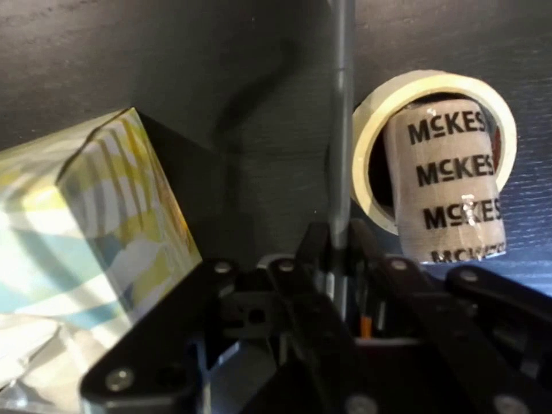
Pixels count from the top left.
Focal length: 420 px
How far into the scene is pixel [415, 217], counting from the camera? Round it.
The photo places pixel [415, 217] at a depth of 8 in.
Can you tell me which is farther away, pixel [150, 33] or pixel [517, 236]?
Between pixel [150, 33] and pixel [517, 236], the greater distance from the camera belongs to pixel [517, 236].
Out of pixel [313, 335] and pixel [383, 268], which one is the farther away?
Of the two, pixel [313, 335] and pixel [383, 268], the farther is pixel [383, 268].
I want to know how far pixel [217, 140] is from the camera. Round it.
In camera coordinates, pixel [217, 140] has a depth of 9 in.
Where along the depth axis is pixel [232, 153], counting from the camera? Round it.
Pixel [232, 153] sits 9 in from the camera.
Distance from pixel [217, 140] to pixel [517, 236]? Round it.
The Euclidean distance from pixel [517, 236] to pixel [217, 140] measures 8 in.
